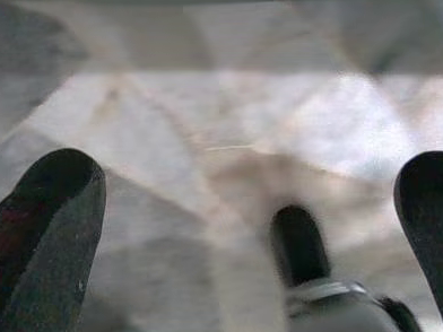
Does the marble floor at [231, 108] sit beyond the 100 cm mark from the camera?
No.
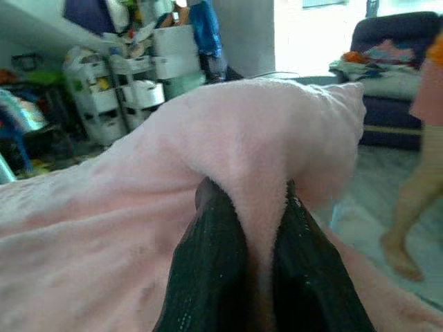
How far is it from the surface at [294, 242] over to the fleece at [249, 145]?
Approx. 2.7 cm.
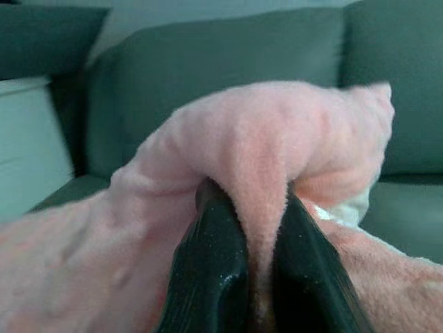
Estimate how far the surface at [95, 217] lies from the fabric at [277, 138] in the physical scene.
Approx. 9.8 cm.
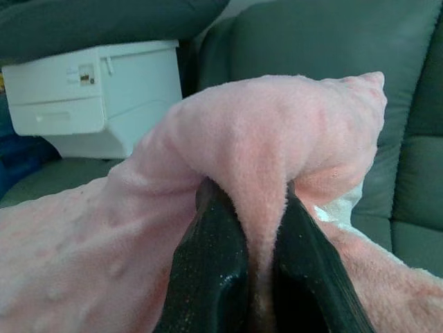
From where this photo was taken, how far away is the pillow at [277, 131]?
Approx. 7.3 cm.
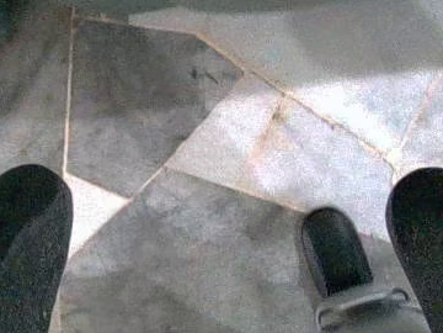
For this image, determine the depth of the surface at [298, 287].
Approx. 62.8 cm.
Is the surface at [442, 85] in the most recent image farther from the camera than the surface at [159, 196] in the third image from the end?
Yes.
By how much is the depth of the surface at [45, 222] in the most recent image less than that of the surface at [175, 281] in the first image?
59.1 cm.
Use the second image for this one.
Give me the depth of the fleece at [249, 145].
Approx. 7.5 cm.
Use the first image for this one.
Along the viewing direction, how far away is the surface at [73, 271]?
Approx. 8.5 cm.
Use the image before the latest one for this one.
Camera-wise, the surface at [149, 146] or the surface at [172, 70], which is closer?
The surface at [149, 146].
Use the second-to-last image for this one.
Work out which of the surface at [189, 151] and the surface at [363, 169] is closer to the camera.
The surface at [189, 151].
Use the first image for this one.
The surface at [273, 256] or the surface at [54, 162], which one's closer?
The surface at [54, 162].
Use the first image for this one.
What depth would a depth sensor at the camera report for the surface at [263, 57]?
Approx. 64.0 cm.
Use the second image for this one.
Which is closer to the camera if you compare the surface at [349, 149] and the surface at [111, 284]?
The surface at [111, 284].
